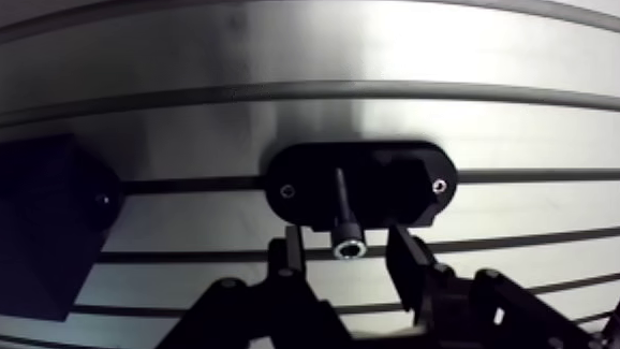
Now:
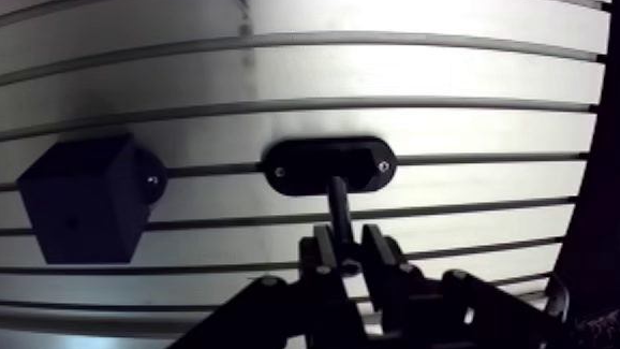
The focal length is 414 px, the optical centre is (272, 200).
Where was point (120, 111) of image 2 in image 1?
[58, 100]
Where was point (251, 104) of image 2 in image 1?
[242, 89]
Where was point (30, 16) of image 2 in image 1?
out of view
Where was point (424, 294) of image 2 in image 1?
on the gripper
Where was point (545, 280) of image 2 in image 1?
[604, 320]
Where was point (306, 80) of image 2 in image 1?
[322, 52]
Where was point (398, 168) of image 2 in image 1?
[458, 187]
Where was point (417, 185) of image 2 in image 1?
[480, 210]
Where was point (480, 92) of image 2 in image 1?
[567, 84]
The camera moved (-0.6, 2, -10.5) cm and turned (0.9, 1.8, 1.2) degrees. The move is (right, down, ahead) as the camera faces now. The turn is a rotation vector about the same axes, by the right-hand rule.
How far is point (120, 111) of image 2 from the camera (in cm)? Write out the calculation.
In image 1: (58, 100)
Lens distortion: too large to triangulate
Depth ≈ 30.1 cm
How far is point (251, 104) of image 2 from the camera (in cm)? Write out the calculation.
In image 1: (242, 89)
Lens distortion: small
With the camera's turn undone = (242, 89) rotated by (-0.9, -1.8, -1.2) degrees = (227, 96)
Disparity in x = 227 - 251 = -24 px
Pixels from centre = 227 - 272 = -45 px
Depth = (focal length × move right - pixels from centre × move ahead) / disparity = (414 × (-0.6) - (-45) × (-10.5)) / (-24) = (-248.4 - 472.5) / (-24) = -720.9 / (-24) = 30.0 cm
